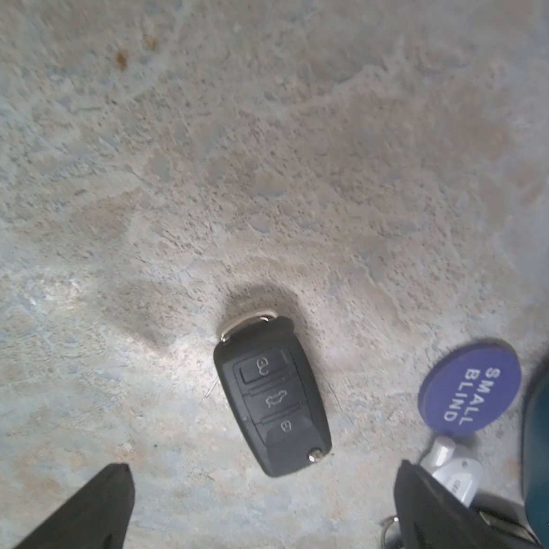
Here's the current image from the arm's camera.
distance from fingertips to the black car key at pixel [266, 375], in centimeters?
2.9 centimeters
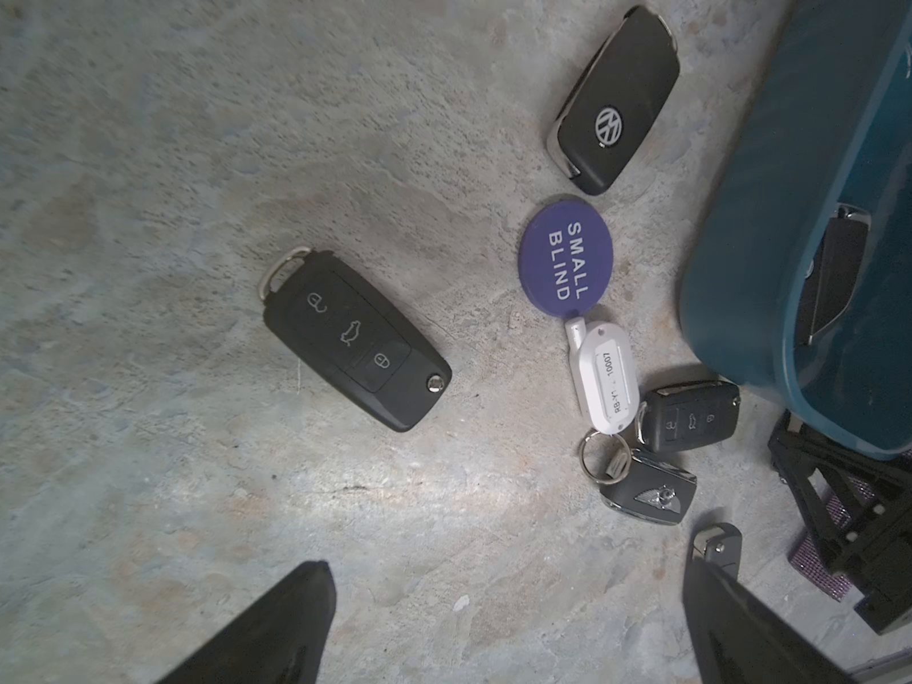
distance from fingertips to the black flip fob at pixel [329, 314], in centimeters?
9.1 centimeters
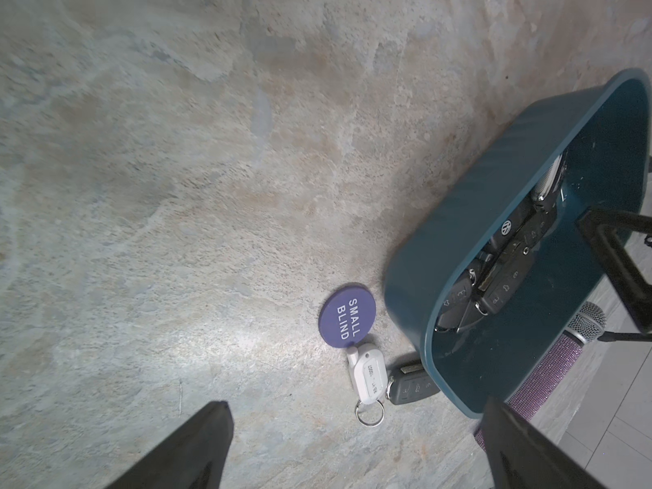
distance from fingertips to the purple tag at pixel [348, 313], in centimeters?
10.6 centimeters
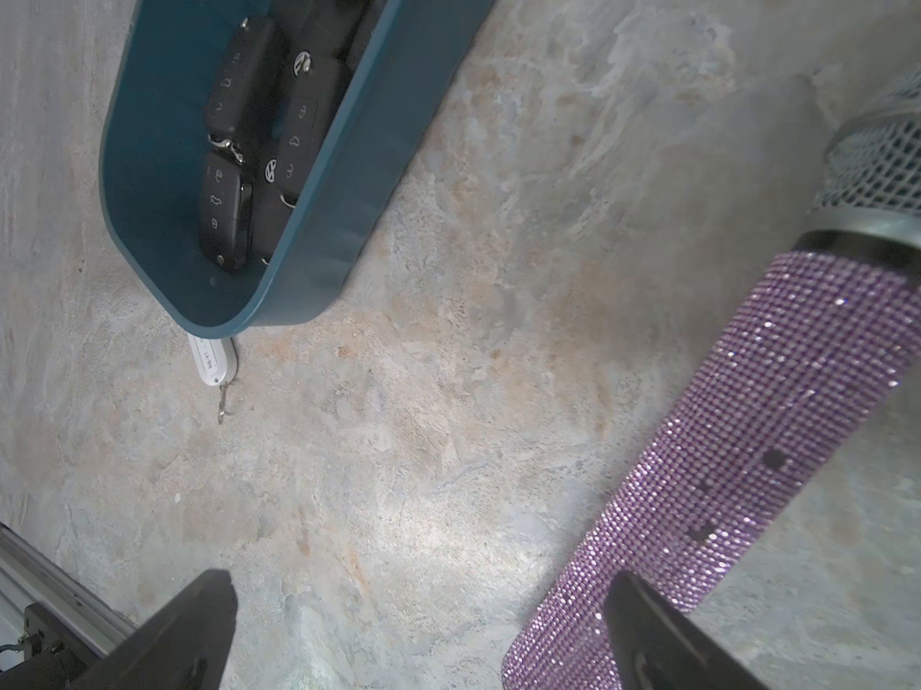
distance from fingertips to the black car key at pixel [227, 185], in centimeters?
24.8 centimeters
